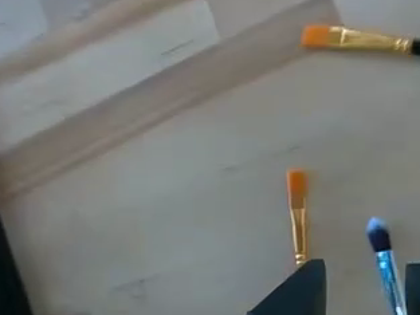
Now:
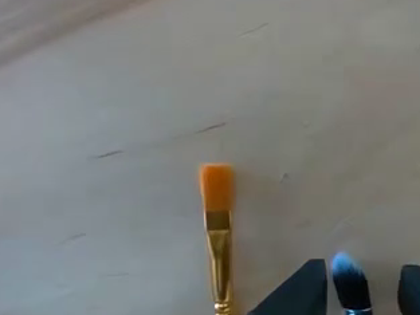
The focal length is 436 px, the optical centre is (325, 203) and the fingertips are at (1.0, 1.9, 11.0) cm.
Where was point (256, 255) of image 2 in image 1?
[323, 224]
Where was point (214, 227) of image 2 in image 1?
[295, 207]
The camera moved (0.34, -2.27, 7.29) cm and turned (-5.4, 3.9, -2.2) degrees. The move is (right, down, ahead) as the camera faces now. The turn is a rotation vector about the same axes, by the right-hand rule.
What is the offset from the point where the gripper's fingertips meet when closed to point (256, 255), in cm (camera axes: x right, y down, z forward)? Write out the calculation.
In image 1: (323, 224)
Lens distortion: small
Corrected for the turn = (323, 224) rotated by (5.4, -3.9, 2.2) degrees = (293, 182)
Disparity in y = 182 - 255 = -73 px
Pixels from centre = 182 - 203 = -21 px
Depth = (focal length * move down - pixels from centre * move ahead) / disparity = (436 * (-2.27) - (-21) * 7.29) / (-73) = (-989.72 - (-153.09)) / (-73) = -836.63 / (-73) = 11.5 cm
Right of the camera = (x - centre x) * depth / focal length = (256 - 325) * 11.5 / 436 = -1.8 cm
Down from the camera = (y - centre y) * depth / focal length = (255 - 203) * 11.5 / 436 = 1.4 cm
Offset = (right, down, depth) - fingertips = (-1.8, 1.4, 11.5) - (1.0, 1.9, 11.0) = (-2.8, -0.5, 0.5) cm
Between the fingers? maybe
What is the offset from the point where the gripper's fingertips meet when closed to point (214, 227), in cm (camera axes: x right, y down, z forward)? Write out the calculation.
In image 1: (295, 207)
Lens distortion: small
Corrected for the turn = (295, 207) rotated by (5.4, -3.9, 2.2) degrees = (265, 164)
Disparity in y = 164 - 227 = -63 px
Pixels from centre = 164 - 203 = -39 px
Depth = (focal length * move down - pixels from centre * move ahead) / disparity = (436 * (-2.27) - (-39) * 7.29) / (-63) = (-989.72 - (-284.31)) / (-63) = -705.41 / (-63) = 11.2 cm
Right of the camera = (x - centre x) * depth / focal length = (214 - 325) * 11.2 / 436 = -2.9 cm
Down from the camera = (y - centre y) * depth / focal length = (227 - 203) * 11.2 / 436 = 0.6 cm
Offset = (right, down, depth) - fingertips = (-2.9, 0.6, 11.2) - (1.0, 1.9, 11.0) = (-3.9, -1.3, 0.2) cm
Between the fingers? maybe
